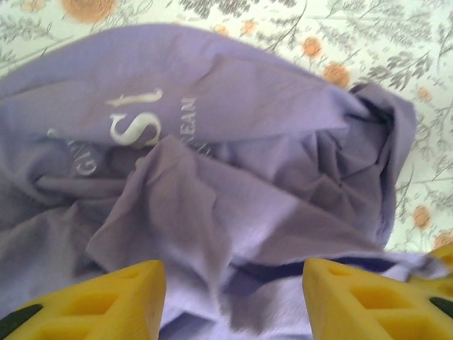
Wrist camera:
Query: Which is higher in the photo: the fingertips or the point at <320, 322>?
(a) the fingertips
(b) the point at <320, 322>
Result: a
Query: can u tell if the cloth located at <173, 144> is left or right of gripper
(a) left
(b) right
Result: a
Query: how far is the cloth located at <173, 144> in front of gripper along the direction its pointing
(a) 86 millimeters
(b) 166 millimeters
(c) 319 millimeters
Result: a
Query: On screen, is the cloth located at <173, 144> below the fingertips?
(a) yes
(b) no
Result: b
